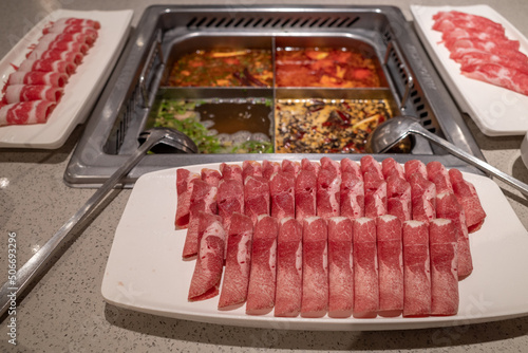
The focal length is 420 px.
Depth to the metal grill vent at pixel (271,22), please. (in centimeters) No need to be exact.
61

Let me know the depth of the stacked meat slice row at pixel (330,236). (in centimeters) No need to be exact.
33

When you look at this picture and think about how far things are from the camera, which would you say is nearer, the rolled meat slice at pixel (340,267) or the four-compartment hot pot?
rolled meat slice

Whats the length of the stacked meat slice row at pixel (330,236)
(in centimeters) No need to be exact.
23

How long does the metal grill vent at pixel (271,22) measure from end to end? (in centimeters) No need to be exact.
25

